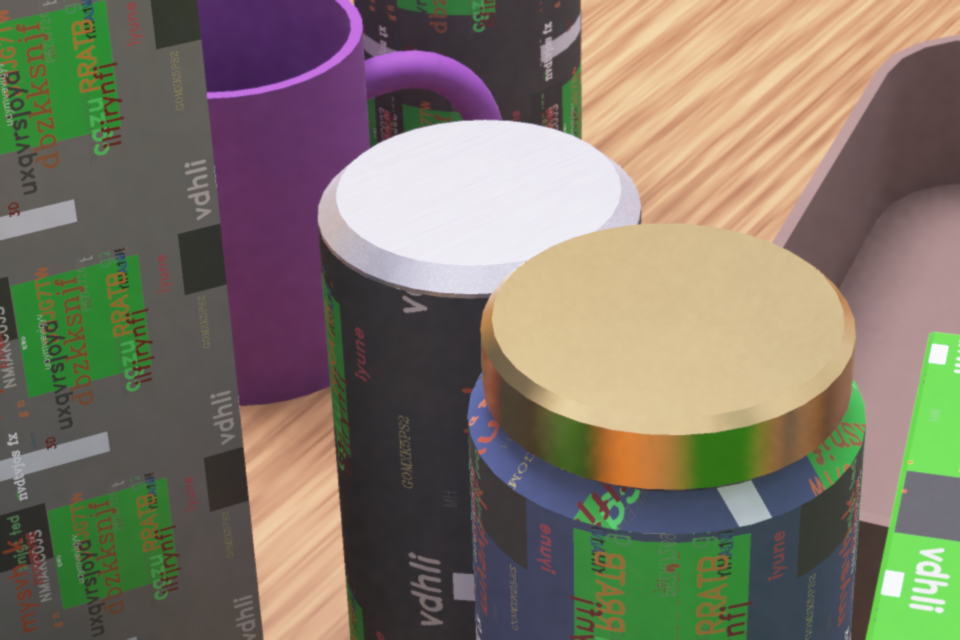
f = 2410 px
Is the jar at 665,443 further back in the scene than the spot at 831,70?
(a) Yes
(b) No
b
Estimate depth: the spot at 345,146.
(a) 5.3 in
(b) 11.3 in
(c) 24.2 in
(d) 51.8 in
c
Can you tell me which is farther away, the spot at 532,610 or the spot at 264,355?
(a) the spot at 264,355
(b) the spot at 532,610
a
